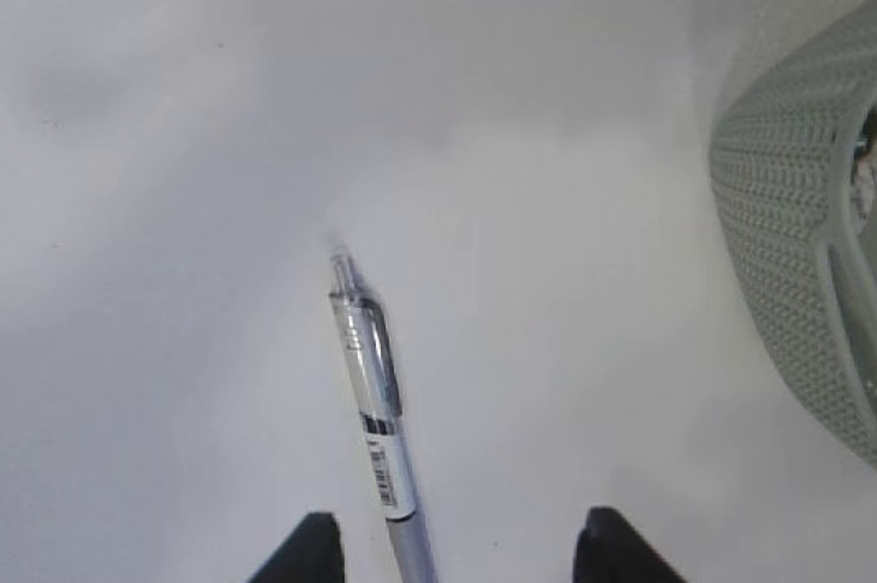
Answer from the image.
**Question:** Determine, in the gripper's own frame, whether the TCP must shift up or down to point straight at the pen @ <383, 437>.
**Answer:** Down

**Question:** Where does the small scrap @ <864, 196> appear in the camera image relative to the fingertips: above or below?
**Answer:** Above

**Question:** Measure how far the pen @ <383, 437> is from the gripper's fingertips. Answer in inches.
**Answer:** 6.3 in

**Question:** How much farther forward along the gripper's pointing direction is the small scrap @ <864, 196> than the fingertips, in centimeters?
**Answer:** 18.3 cm

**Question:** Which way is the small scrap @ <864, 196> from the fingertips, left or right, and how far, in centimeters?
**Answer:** Right: 14.7 cm

